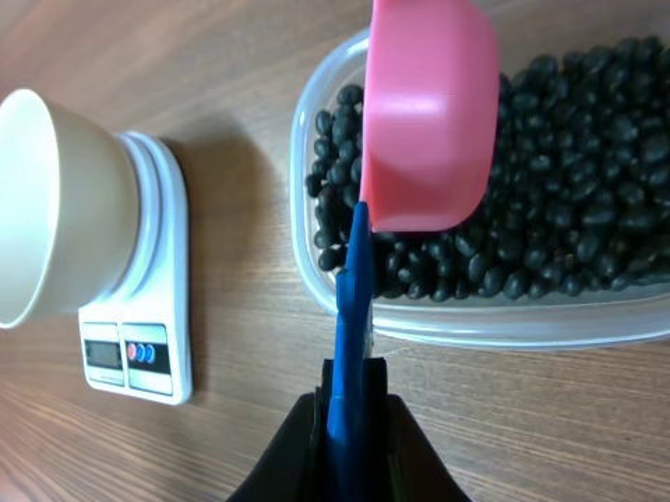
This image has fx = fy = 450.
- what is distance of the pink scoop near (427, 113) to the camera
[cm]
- 11.7 centimeters.
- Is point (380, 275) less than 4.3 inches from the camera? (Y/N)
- N.
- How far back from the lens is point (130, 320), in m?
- 0.371 meters.
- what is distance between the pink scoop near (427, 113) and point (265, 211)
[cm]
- 20.7 centimeters.
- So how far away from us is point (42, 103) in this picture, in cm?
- 29.4 centimeters.
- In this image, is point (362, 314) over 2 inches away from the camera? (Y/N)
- Y.
